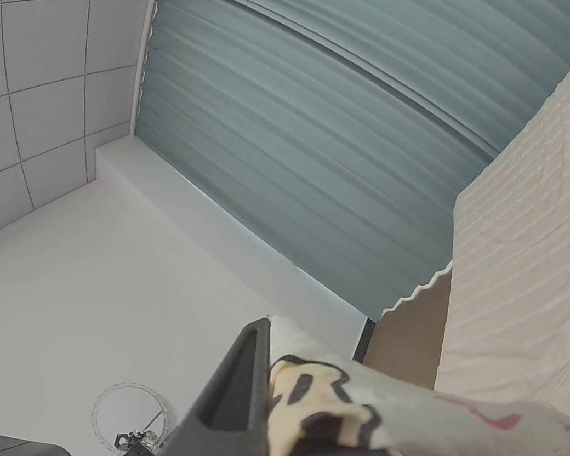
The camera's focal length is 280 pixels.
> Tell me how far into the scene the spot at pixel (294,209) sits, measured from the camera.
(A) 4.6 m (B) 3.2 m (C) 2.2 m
C
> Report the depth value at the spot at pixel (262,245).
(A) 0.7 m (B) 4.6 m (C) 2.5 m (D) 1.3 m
C
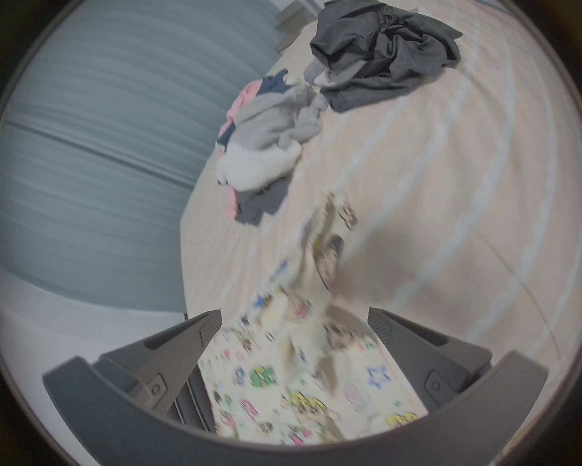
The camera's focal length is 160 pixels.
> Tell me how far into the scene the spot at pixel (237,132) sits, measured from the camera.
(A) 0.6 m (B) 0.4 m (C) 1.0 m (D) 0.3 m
D
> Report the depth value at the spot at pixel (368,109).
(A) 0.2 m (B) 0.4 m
A
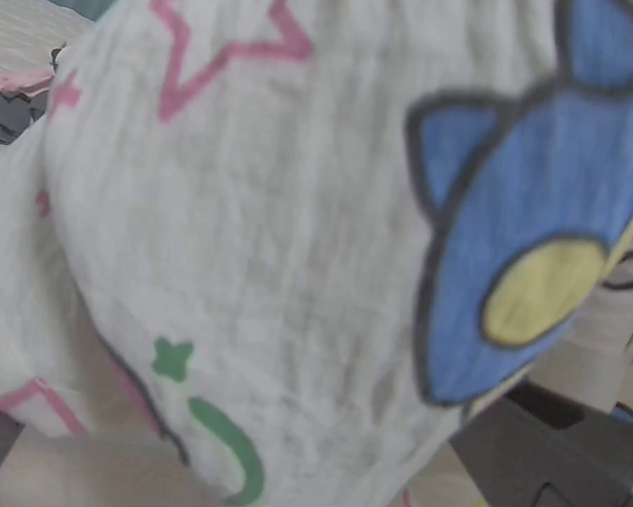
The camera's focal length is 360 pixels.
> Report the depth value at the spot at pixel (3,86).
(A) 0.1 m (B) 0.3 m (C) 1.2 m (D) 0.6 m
B
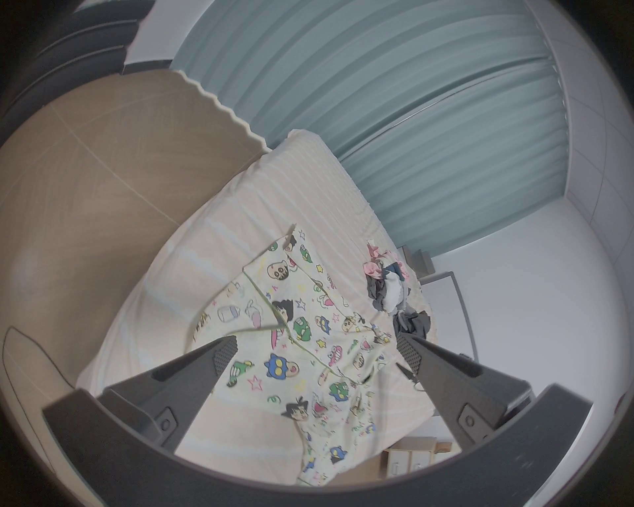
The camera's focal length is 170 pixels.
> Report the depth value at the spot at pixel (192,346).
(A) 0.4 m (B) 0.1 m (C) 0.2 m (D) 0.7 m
C
